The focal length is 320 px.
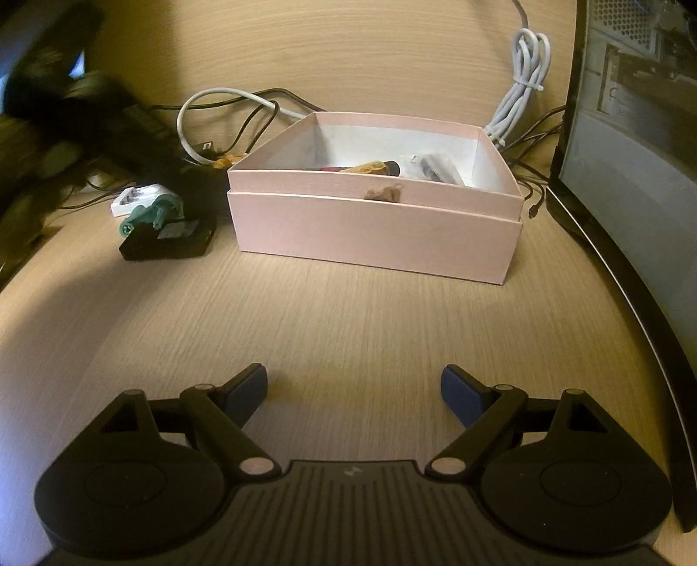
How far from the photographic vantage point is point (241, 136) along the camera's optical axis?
0.396 meters

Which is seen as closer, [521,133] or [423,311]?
[423,311]

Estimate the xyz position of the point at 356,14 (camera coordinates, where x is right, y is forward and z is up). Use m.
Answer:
(0.004, 0.276, 0.327)

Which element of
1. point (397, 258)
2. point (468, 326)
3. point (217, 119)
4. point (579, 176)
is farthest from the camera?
point (217, 119)

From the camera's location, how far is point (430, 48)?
295 millimetres

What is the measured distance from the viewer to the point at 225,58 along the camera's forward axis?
321 millimetres

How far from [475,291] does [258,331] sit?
0.471 feet

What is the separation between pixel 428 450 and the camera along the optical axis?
135 millimetres

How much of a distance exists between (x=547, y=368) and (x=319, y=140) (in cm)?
33.2

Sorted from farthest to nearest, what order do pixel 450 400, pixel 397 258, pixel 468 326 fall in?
pixel 397 258
pixel 468 326
pixel 450 400

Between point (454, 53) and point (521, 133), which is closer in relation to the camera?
point (454, 53)

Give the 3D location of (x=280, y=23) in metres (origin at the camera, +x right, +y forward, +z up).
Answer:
(-0.089, 0.289, 0.332)

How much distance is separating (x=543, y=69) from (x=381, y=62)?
0.187 metres

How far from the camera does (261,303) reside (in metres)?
0.204

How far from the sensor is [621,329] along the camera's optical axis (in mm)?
184

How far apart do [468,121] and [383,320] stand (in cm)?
30.5

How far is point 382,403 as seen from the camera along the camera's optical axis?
0.505ft

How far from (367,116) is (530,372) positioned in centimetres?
31.0

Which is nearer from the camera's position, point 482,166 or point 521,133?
point 482,166

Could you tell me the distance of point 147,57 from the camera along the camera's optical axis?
1.018 ft

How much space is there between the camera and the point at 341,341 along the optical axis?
0.183 metres

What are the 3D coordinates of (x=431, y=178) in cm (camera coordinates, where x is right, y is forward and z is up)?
(7.9, 31.2, 11.9)

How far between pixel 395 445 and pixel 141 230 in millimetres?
275
